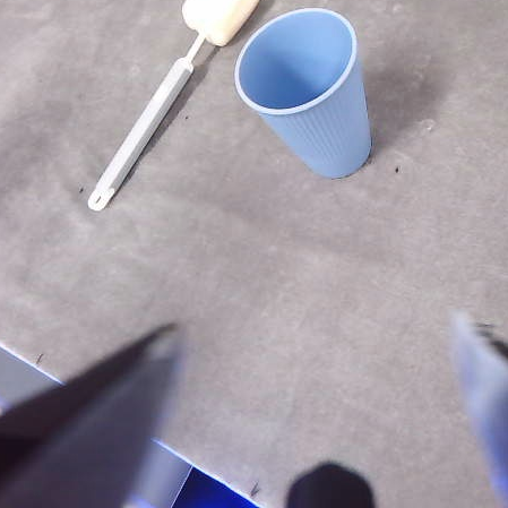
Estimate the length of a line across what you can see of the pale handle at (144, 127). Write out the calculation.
Real span ≈ 17.0 cm
Edges: (91, 209), (188, 60)
Span in the image = √((188 − 91)² + (209 − 60)²) = 178 px
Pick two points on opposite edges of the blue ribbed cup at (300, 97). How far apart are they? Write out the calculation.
Real span ≈ 11.1 cm
Edges: (289, 13), (311, 169)
Span in the image = √((311 − 289)² + (169 − 13)²) = 158 px
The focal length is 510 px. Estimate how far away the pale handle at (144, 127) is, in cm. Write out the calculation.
Depth = focal length × real span ÷ span in the image = 510 × 17.0 ÷ 178 = 48.7 cm
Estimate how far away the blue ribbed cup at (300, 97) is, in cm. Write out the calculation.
Depth = focal length × real span ÷ span in the image = 510 × 11.1 ÷ 158 = 35.8 cm
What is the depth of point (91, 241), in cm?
45.6
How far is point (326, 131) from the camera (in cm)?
33.8
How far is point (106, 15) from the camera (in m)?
0.582
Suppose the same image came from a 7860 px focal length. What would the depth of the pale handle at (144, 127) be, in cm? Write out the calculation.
Depth = focal length × real span ÷ span in the image = 7860 × 17.0 ÷ 178 = 750.7 cm
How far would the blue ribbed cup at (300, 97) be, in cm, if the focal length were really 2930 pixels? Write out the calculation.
Depth = focal length × real span ÷ span in the image = 2930 × 11.1 ÷ 158 = 205.8 cm
